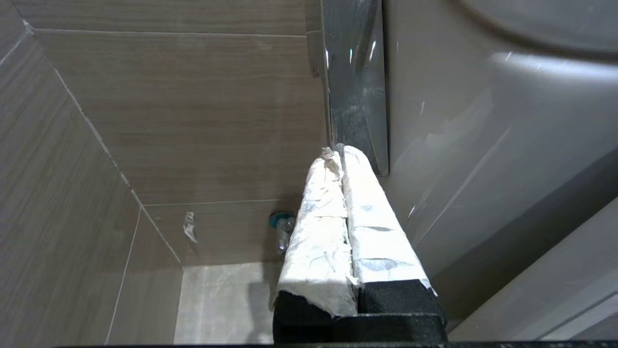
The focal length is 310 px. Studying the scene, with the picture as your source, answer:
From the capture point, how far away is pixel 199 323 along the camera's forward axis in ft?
2.265

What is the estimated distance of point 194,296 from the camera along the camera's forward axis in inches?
28.45

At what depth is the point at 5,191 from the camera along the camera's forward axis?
29.3cm

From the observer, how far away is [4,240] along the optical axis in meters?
0.290

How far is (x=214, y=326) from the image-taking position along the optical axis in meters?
0.688

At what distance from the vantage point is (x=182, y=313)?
0.698m

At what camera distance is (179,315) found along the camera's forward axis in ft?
2.286

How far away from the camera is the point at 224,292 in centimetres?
72.1
